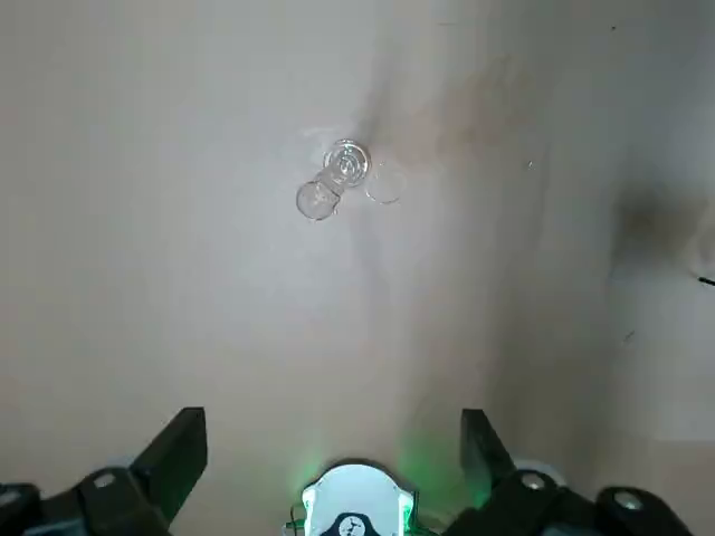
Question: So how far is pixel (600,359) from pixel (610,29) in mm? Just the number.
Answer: 427

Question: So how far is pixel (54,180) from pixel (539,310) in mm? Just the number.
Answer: 689

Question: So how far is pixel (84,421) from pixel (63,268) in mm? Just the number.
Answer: 280

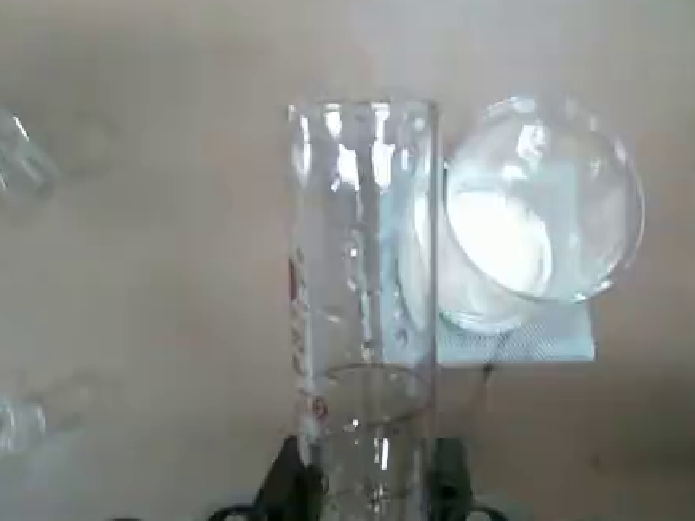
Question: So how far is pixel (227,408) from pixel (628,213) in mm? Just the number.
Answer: 327

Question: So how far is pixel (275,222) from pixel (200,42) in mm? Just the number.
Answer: 175

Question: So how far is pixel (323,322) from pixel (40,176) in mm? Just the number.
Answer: 467

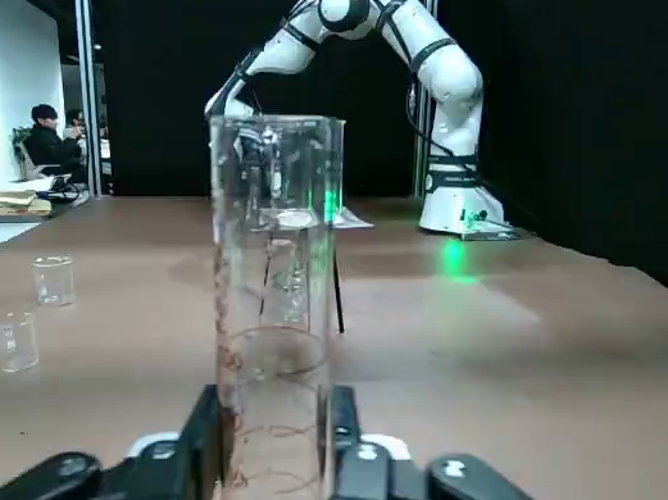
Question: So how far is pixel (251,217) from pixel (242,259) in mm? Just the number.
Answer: 11

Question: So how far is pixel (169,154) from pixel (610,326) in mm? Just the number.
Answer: 1471

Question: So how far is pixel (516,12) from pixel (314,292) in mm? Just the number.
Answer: 1380

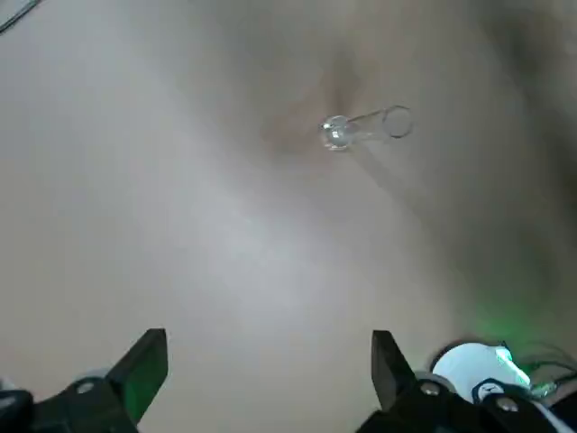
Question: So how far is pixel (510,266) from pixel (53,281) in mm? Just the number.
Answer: 805

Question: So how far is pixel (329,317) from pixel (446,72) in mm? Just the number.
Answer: 460

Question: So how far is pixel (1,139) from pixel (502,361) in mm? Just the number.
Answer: 929

